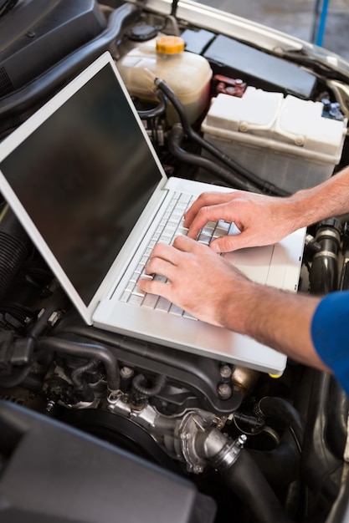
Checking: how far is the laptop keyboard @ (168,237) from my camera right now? About 106 centimetres.
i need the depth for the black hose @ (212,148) About 127 centimetres.
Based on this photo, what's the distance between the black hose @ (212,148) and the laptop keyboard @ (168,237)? About 29 centimetres.
